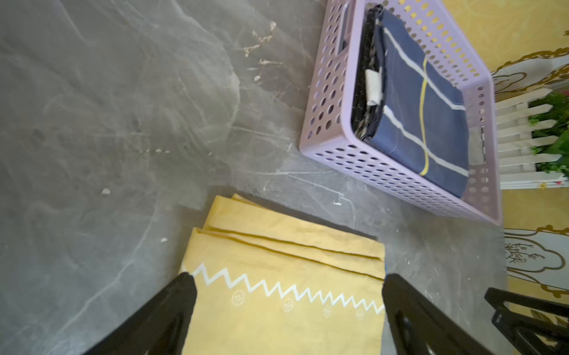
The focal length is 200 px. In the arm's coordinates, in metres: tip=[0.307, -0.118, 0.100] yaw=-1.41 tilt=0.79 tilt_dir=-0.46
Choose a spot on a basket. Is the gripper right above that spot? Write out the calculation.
Basket: at (330, 144)
Going straight down, the gripper lands at: (237, 252)
Offset right in the image ≈ 0.070 m
Offset up in the image ≈ 0.085 m
Image right, in the arm's axes = (cos(yaw), sin(yaw)) = (cos(-1.41), sin(-1.41)) = (0.160, -0.987)
Image up, in the arm's axes = (-sin(yaw), cos(yaw)) = (0.987, 0.160)
Move = offset right · image right + offset up · image up = 0.070 · (0.160, -0.987) + 0.085 · (0.987, 0.160) = (0.095, -0.055) m
Target = tip + move = (0.307, -0.118) + (0.095, -0.055) = (0.402, -0.173) m
Distance to move = √(0.095² + (-0.055)²) = 0.110 m
Lined up (within 0.02 m)? 0.110 ≥ 0.02, so no
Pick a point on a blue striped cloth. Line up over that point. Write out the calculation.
Blue striped cloth: at (400, 138)
Going straight down, the gripper lands at: (237, 252)
Offset right in the image ≈ 0.167 m
Offset up in the image ≈ 0.104 m
Image right, in the arm's axes = (cos(yaw), sin(yaw)) = (cos(-1.41), sin(-1.41)) = (0.160, -0.987)
Image up, in the arm's axes = (-sin(yaw), cos(yaw)) = (0.987, 0.160)
Move = offset right · image right + offset up · image up = 0.167 · (0.160, -0.987) + 0.104 · (0.987, 0.160) = (0.129, -0.148) m
Target = tip + move = (0.307, -0.118) + (0.129, -0.148) = (0.436, -0.266) m
Distance to move = √(0.129² + (-0.148)²) = 0.196 m
Lined up to begin with (within 0.02 m)? 0.196 ≥ 0.02, so no
